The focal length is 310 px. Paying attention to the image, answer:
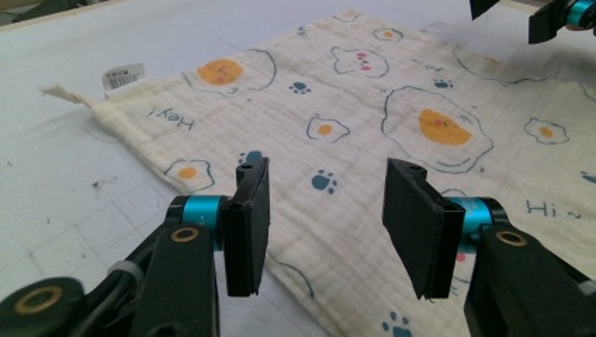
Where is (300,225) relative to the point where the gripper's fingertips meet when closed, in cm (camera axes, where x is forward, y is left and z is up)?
(4.1, 0.9, -2.3)

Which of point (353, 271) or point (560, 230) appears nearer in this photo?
point (353, 271)

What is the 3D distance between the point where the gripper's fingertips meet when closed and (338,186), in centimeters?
6.2

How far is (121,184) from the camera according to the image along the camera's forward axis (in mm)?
166

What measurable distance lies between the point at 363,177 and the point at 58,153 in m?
0.182

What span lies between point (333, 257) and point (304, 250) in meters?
0.014

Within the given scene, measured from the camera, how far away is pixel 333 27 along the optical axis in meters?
0.334

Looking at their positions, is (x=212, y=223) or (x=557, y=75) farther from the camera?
(x=557, y=75)

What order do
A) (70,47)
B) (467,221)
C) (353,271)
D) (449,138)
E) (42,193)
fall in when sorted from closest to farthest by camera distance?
(467,221) < (353,271) < (42,193) < (449,138) < (70,47)

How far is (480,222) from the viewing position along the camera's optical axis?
7.5 cm

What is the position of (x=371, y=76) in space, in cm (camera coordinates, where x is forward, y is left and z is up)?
(26.5, -6.5, 7.9)

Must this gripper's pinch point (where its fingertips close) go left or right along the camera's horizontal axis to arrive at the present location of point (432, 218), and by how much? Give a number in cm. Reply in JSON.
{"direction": "right", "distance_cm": 2.1}

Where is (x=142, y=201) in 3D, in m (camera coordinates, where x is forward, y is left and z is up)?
(0.158, 0.081, -0.018)

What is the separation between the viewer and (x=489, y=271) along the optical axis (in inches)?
2.45

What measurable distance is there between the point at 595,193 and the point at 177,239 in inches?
9.26

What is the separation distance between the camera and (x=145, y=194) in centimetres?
16.2

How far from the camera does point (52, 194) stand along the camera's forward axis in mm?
159

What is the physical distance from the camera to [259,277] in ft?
0.270

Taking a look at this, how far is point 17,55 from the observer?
0.255m

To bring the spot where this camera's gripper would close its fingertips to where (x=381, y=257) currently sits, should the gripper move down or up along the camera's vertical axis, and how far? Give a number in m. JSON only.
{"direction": "down", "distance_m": 0.036}

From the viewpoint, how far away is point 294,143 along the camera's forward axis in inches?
7.71

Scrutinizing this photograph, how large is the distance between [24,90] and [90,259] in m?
0.170

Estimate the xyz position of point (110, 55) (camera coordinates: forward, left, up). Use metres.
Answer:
(0.263, 0.163, 0.098)

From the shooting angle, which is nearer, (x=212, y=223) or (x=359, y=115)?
(x=212, y=223)

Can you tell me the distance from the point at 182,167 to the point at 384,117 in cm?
14.4

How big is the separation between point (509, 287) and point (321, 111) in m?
0.180

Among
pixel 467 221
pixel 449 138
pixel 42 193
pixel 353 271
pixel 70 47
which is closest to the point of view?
pixel 467 221
